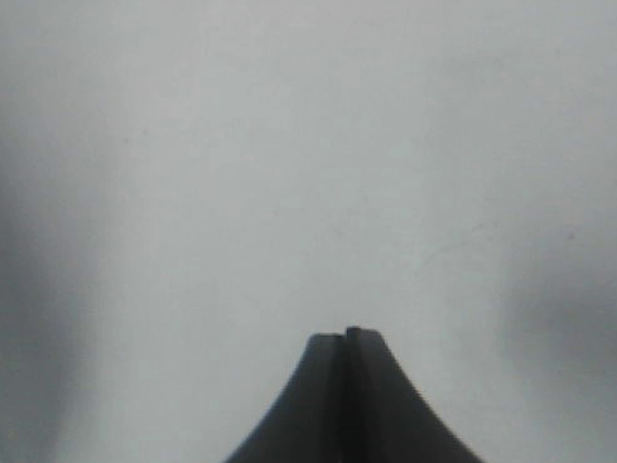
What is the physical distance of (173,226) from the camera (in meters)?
0.24

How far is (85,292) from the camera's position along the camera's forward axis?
0.26 m

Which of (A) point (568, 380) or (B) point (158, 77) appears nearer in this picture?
(A) point (568, 380)

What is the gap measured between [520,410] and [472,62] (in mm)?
104

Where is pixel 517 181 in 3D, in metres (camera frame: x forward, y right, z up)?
(0.182, 0.062, 0.015)

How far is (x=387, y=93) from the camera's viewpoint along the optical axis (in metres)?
0.20

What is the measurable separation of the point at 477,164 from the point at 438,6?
54 mm

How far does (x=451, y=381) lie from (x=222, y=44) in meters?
0.15

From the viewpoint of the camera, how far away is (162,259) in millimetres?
242

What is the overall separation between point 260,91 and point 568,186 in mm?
112

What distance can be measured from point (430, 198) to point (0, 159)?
0.20 m

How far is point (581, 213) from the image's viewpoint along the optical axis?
173mm

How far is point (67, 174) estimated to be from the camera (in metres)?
0.27

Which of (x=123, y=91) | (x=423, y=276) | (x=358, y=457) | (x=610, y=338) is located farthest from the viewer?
(x=123, y=91)

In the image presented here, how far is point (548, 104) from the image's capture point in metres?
0.18

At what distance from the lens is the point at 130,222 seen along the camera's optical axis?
9.93 inches

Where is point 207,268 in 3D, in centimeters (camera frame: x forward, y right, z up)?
(23.1, -3.6, -1.3)

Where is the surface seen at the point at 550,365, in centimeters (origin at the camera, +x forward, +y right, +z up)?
(17.3, 6.7, -3.7)

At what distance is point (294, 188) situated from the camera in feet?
0.71

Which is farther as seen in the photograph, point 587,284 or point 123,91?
point 123,91

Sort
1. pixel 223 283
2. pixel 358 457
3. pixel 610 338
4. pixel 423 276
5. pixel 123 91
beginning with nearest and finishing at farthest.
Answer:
pixel 358 457 < pixel 610 338 < pixel 423 276 < pixel 223 283 < pixel 123 91

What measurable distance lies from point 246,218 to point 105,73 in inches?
3.80
